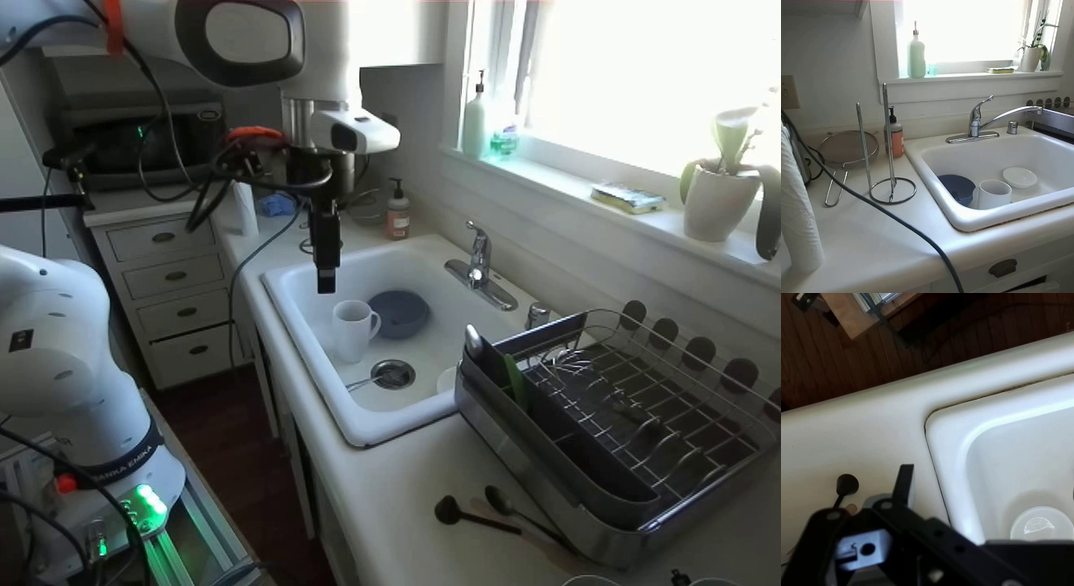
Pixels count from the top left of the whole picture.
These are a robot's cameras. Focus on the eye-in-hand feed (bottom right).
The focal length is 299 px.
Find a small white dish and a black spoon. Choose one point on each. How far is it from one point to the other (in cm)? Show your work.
Small white dish: pixel (1042, 527), depth: about 66.1 cm
Black spoon: pixel (847, 484), depth: about 46.2 cm
Difference across the image: about 38.9 cm
Depth difference = 66.1 - 46.2 = 19.9 cm
Straight-line distance = sqrt(difference across the image^2 + depth difference^2) = sqrt(38.9^2 + 19.9^2) = 43.7 cm
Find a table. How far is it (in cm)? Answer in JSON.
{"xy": [799, 455], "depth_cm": 45.9}
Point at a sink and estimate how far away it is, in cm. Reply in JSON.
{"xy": [953, 463], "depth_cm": 43.6}
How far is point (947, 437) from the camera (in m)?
0.422
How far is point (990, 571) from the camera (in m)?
0.074
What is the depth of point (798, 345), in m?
1.312
